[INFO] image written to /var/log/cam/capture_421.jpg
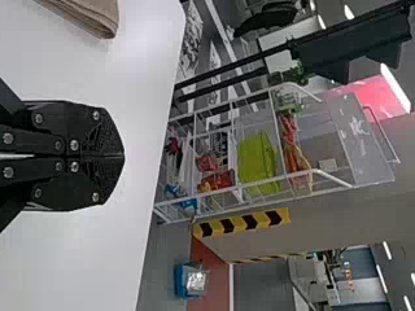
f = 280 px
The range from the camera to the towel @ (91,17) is 16in.
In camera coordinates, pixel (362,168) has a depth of 62in.
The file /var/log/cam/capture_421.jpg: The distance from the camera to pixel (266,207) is 84in.
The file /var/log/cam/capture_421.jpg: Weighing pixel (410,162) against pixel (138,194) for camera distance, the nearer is pixel (138,194).
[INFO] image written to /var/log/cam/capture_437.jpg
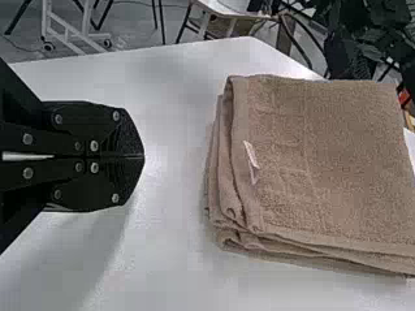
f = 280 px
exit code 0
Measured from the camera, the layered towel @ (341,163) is 9in away.
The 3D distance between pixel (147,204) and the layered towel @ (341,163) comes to 7in.
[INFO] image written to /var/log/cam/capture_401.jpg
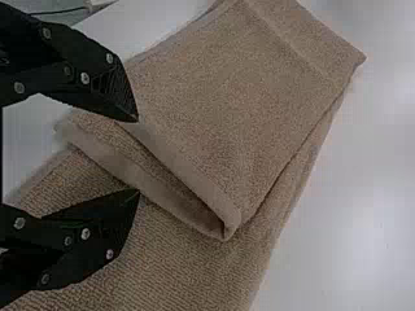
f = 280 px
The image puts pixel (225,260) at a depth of 8in.
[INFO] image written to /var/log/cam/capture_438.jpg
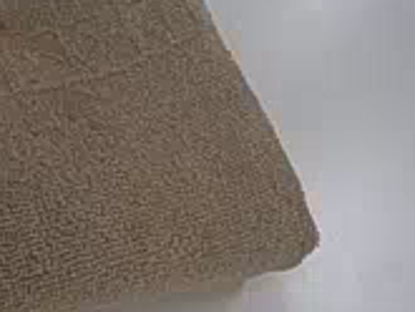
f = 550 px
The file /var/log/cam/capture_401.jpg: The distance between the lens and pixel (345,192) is 11in.
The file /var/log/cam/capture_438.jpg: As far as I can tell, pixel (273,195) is 10in from the camera.
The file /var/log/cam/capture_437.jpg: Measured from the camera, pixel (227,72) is 18in away.
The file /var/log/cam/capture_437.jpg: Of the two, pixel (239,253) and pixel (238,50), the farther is pixel (238,50).
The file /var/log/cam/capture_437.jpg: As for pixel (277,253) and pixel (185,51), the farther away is pixel (185,51).
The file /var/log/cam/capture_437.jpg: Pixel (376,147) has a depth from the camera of 10in.
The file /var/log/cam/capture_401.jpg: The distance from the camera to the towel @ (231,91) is 11in.
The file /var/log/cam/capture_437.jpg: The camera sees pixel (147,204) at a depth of 8in.
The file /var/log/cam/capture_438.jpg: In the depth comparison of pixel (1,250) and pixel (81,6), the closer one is pixel (1,250).
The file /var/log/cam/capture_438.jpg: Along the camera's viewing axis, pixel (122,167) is 9in out.
